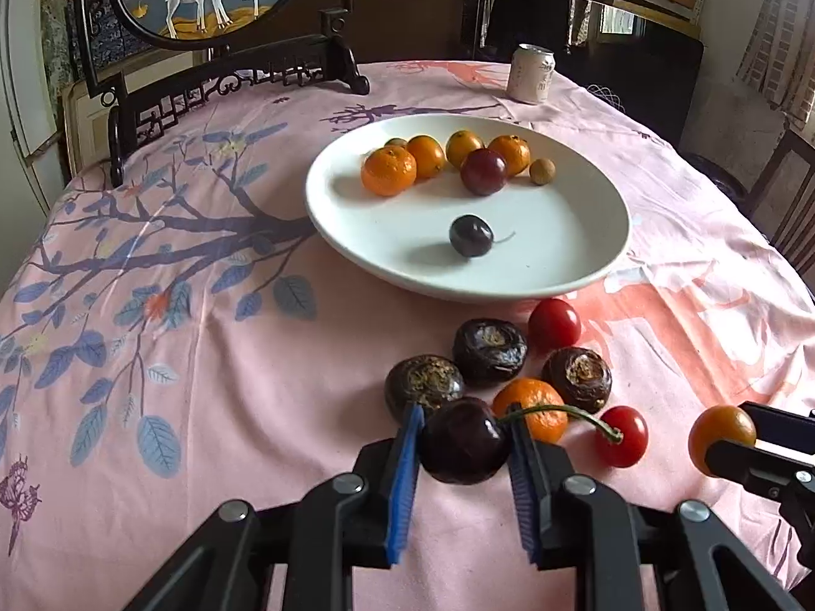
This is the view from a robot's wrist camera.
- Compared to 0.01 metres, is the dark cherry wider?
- yes
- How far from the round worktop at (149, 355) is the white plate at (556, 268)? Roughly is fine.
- 0.28 metres
